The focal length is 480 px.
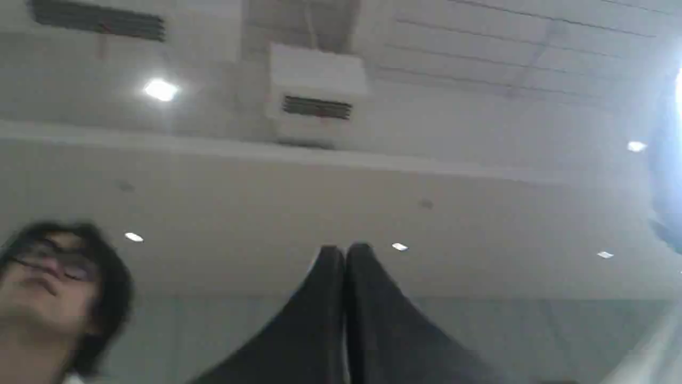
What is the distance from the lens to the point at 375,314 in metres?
0.083

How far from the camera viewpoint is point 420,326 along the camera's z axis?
7.9 centimetres

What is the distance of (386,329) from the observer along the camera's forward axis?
0.254 feet

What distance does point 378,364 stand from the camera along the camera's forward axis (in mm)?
66

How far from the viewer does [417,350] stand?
70mm

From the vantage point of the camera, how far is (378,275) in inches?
3.87

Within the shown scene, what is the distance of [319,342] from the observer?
73mm

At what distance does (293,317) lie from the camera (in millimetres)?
82

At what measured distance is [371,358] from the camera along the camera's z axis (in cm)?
6.9
